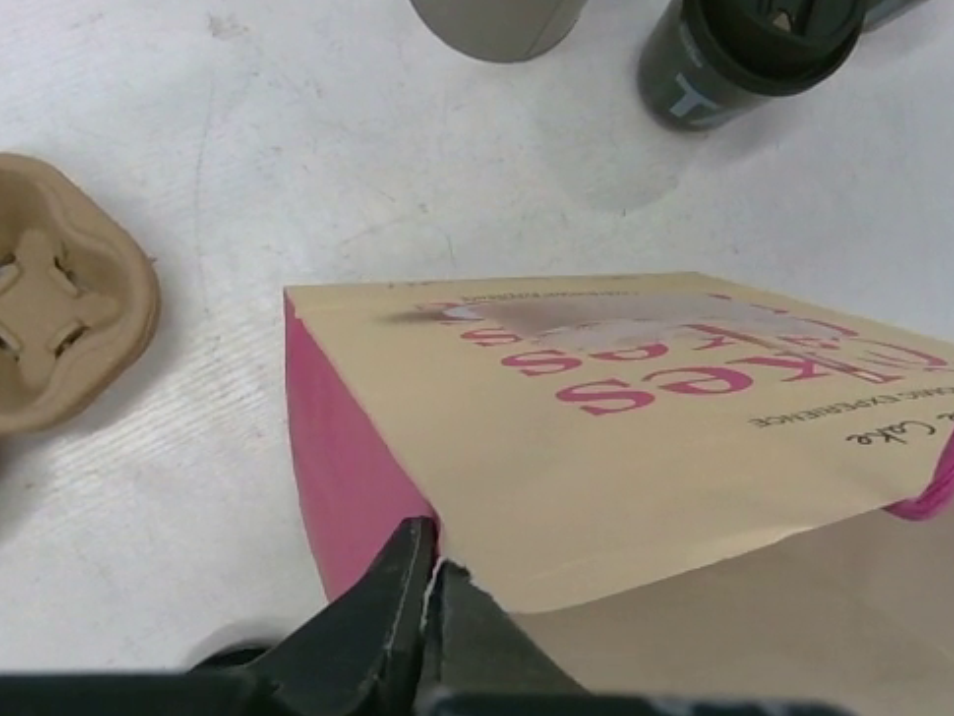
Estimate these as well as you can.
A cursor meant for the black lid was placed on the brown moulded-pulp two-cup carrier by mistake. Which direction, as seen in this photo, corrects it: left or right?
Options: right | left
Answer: right
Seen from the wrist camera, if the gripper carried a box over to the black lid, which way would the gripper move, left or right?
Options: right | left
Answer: right
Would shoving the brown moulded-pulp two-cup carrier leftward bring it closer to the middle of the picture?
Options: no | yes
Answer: no
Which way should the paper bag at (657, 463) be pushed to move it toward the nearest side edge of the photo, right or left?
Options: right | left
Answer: right
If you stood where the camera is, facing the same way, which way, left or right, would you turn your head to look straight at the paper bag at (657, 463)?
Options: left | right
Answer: right
